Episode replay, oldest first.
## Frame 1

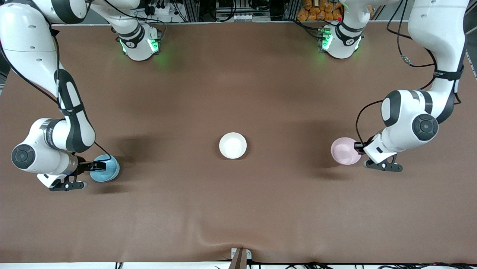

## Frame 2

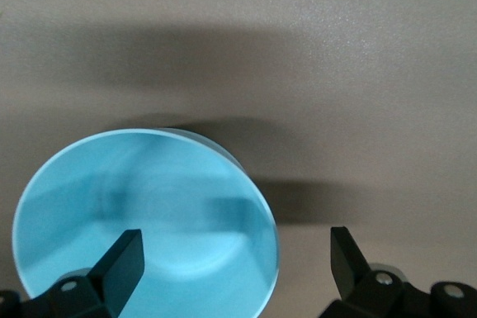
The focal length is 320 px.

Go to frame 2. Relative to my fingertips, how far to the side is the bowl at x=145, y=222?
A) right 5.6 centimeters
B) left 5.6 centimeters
B
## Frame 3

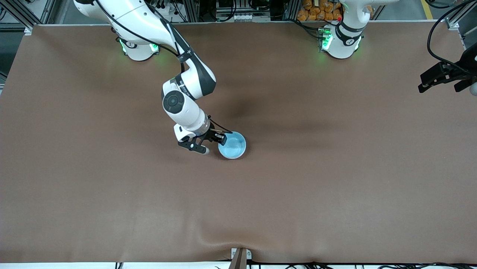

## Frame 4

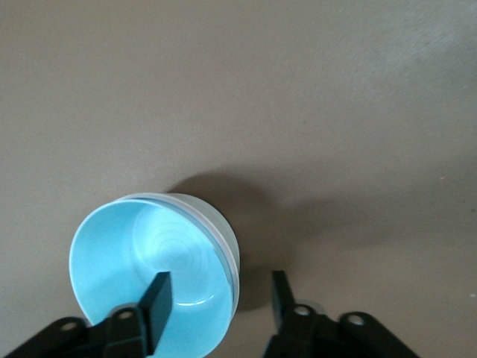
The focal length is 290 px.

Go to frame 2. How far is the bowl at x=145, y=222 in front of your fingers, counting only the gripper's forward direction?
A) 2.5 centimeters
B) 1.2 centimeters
A
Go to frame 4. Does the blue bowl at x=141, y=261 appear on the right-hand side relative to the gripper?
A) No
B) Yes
A
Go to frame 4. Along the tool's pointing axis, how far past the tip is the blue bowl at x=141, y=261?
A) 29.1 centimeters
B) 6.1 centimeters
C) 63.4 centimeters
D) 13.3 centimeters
B
